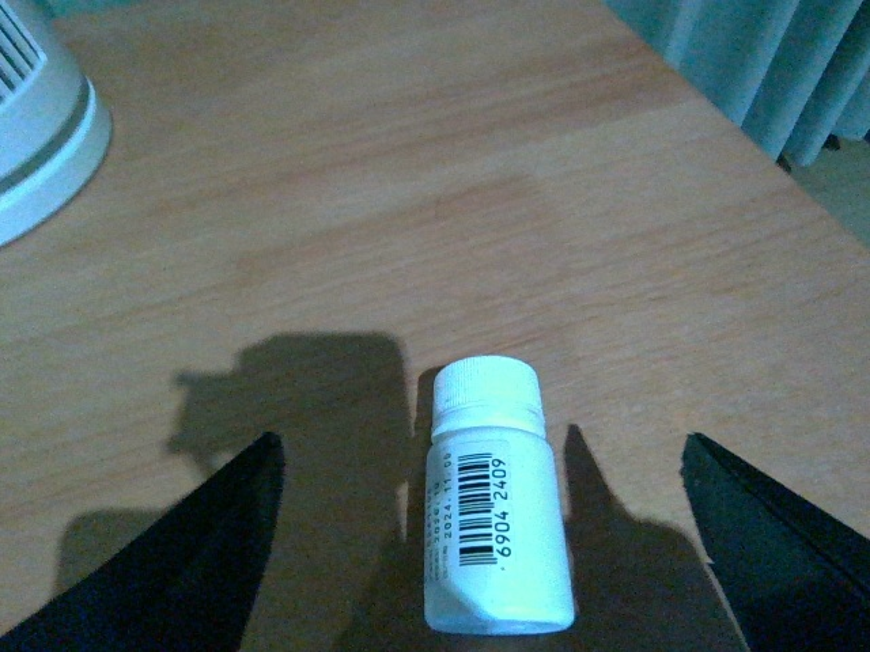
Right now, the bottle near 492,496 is 1.5 cm from the gripper tips.
